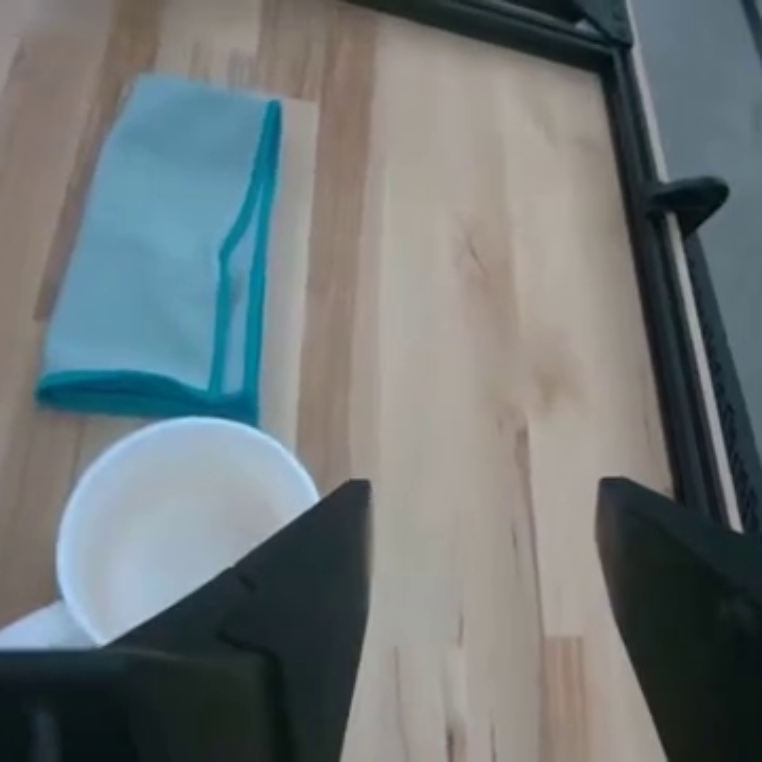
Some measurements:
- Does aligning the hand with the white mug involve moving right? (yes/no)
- No
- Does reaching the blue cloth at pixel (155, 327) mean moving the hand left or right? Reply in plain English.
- To bring the tool in line with the blue cloth, nudge it left.
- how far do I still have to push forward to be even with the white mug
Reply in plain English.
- Only counting the approach direction, the white mug is forward of the fingertip plane by 13.1 centimeters.
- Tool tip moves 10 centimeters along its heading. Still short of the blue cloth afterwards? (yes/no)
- Yes
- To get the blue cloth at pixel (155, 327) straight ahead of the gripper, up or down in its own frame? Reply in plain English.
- For pointing at the blue cloth at pixel (155, 327), the required vertical shift in the gripper frame is down.
